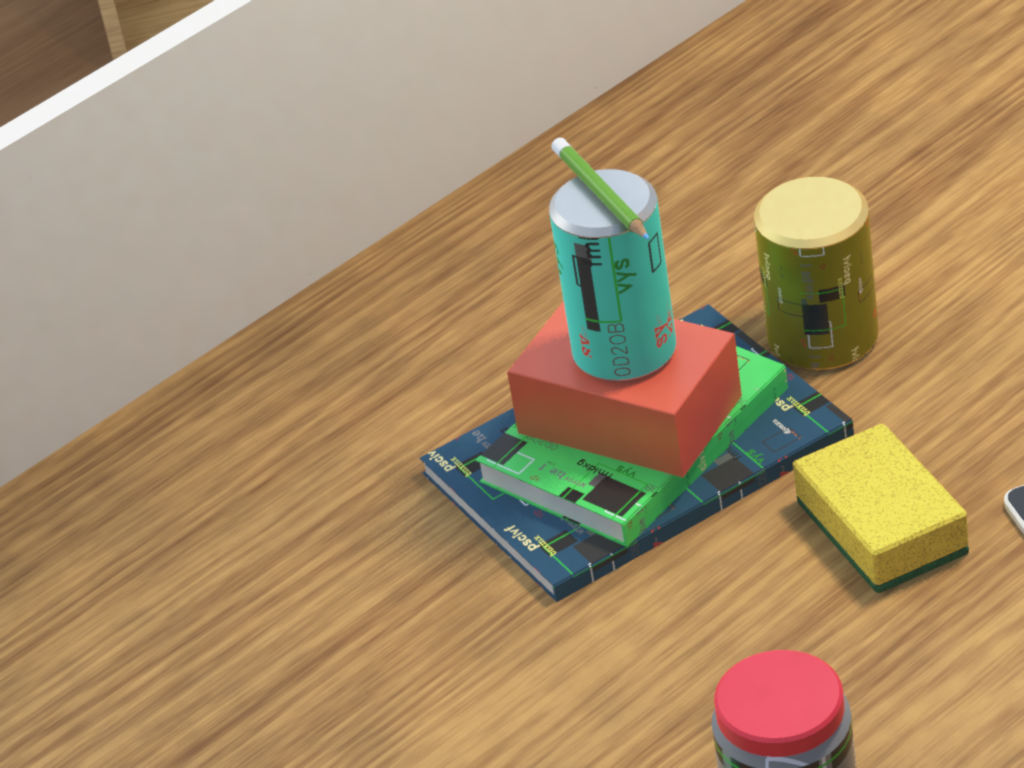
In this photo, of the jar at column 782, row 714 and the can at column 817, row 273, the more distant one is the can.
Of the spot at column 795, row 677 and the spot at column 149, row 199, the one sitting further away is the spot at column 149, row 199.
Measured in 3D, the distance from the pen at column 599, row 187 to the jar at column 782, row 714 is 0.4 meters.
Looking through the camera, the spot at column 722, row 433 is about 2.1 meters away.
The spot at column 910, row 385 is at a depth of 2.2 meters.
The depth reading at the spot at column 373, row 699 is 2.0 meters.
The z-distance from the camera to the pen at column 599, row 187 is 2.0 meters.
